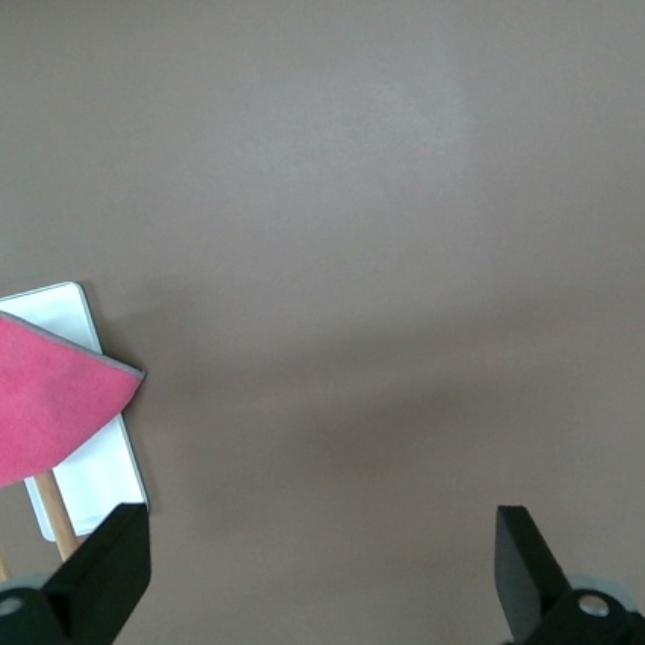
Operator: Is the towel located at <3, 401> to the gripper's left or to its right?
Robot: left
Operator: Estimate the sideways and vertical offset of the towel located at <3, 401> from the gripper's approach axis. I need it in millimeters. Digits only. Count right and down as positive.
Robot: (-265, 44)
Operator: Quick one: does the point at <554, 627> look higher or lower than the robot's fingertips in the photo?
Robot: lower
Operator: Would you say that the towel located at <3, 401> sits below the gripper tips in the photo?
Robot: no
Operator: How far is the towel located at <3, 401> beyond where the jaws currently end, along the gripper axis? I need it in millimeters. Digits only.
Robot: 276
